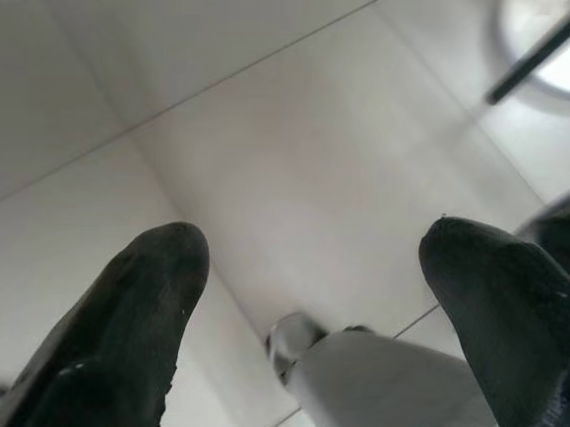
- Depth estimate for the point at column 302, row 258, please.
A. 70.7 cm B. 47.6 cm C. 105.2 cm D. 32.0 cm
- A
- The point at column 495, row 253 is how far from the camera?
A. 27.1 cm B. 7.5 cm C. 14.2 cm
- B
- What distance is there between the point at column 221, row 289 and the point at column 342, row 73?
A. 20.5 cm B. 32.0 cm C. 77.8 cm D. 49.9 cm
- D
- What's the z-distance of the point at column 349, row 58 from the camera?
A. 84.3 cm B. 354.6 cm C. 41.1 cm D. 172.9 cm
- A
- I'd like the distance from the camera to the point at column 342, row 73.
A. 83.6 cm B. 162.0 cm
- A
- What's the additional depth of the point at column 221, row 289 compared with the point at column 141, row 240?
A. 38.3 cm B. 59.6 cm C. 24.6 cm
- B
